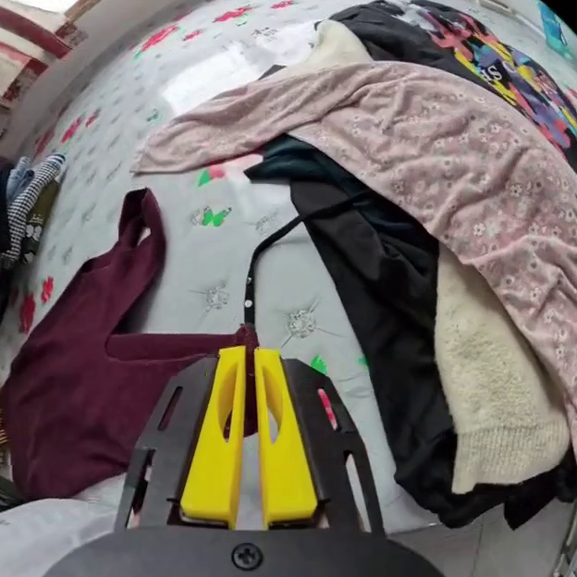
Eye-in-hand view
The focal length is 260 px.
The range from the camera to the spot at pixel 45,280 is 18.7 inches.
For the spot at pixel 431,159 versus the spot at pixel 173,137, closer to the camera is the spot at pixel 431,159.
Measured from the camera, the spot at pixel 50,477 is 12.3 inches away.
Relative to the camera, the spot at pixel 327,299 sits at a depth of 11.4 inches.
The spot at pixel 255,277 lies at roughly 12.5 inches from the camera.
Relative to the camera, the spot at pixel 220,312 sits at a depth of 12.4 inches.
